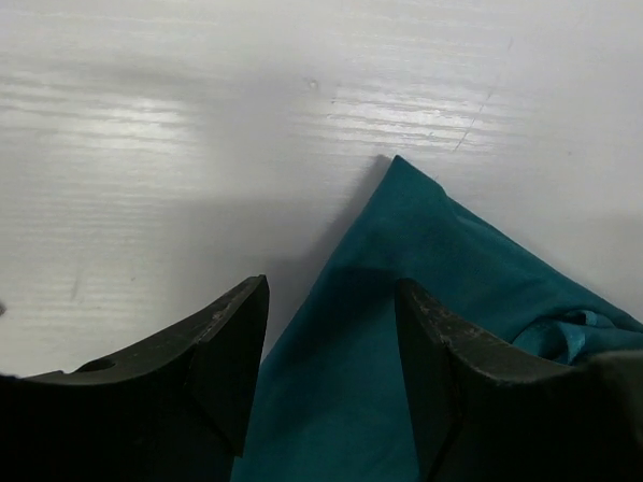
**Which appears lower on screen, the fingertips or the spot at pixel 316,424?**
the spot at pixel 316,424

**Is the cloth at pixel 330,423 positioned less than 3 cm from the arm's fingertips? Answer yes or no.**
no

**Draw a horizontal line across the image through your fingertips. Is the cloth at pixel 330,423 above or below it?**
below

